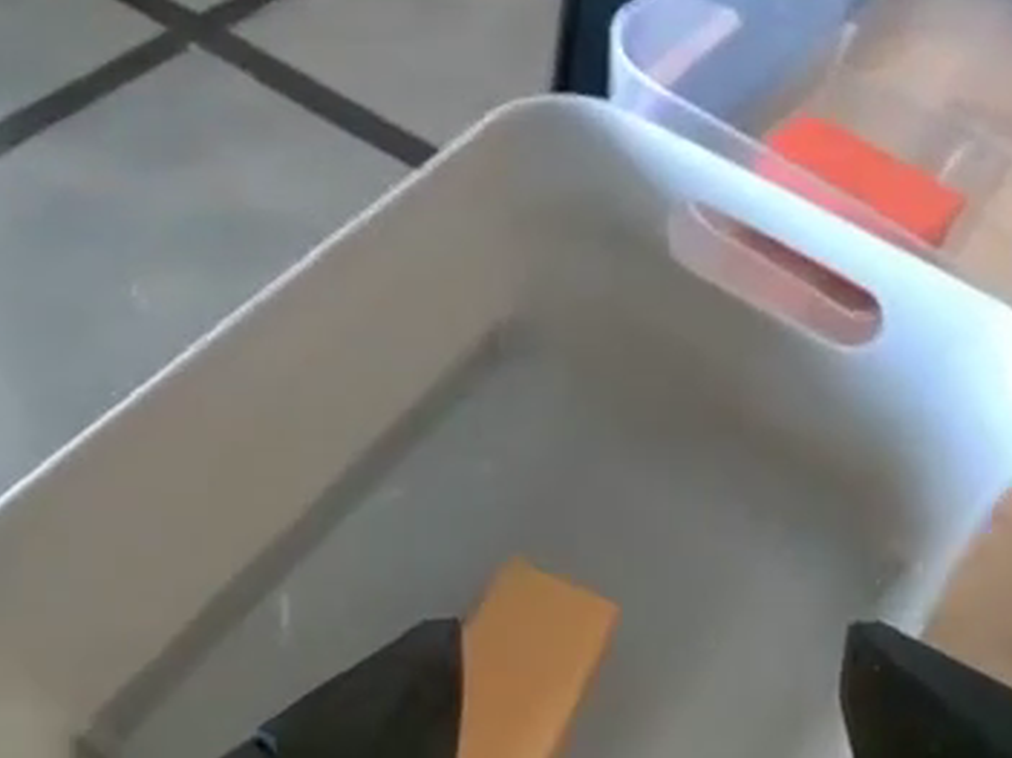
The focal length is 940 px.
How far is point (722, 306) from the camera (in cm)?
24.0
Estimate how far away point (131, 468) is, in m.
0.167
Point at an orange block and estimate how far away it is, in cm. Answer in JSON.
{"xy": [895, 185], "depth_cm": 29.1}
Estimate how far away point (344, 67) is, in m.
1.798
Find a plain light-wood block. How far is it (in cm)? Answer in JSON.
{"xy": [534, 638], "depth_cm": 21.6}
